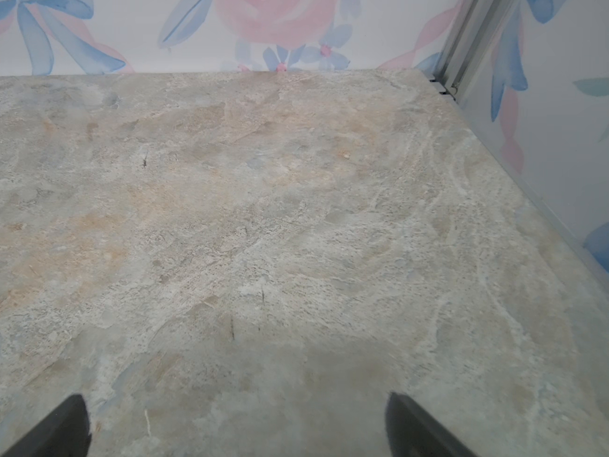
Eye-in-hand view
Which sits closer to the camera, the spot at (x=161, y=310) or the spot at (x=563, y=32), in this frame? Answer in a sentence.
Pretty sure it's the spot at (x=161, y=310).
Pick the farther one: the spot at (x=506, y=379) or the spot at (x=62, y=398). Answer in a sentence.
The farther one is the spot at (x=506, y=379).
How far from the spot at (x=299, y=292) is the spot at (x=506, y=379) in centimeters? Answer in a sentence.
They're about 11.4 centimeters apart.
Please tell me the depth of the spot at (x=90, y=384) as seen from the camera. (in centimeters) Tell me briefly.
Approximately 14.3 centimeters.
